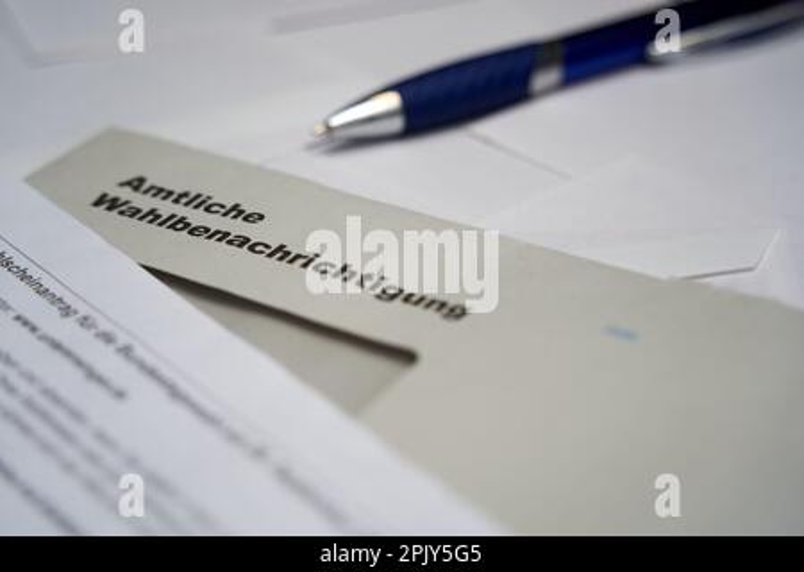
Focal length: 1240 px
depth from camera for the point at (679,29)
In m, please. 0.347 m
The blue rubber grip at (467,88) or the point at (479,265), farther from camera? The blue rubber grip at (467,88)
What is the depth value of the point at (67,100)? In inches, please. 13.2 in
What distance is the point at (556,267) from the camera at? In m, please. 0.265 m
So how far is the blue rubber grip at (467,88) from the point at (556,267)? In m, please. 0.077 m
